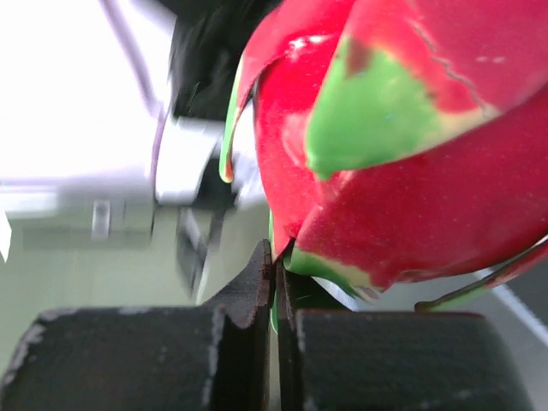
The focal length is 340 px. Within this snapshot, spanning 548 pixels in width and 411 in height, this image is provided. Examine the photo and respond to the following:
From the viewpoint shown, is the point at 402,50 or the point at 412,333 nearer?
the point at 412,333

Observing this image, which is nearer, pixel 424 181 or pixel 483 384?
pixel 483 384

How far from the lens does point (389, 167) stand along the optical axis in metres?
0.084

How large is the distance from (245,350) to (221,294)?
0.135 ft

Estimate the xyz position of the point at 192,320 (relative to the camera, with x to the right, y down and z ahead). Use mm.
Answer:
(-8, 11, 33)

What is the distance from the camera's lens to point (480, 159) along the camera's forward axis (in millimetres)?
78

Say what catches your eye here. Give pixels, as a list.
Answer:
- pink-red dragon fruit (411, 171)

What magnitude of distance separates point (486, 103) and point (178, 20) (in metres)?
0.193

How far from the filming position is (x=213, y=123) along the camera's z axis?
0.961 feet

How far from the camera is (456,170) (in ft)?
0.265

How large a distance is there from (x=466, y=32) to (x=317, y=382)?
2.92 inches

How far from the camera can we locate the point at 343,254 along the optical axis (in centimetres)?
10.0

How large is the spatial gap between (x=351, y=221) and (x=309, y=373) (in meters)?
0.065

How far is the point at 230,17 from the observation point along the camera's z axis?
0.199 meters

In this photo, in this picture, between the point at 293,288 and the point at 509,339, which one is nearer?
the point at 293,288

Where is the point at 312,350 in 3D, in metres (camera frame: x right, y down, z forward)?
(0.004, 0.015, 0.034)

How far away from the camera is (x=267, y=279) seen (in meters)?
0.099

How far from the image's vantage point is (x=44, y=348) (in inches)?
1.23
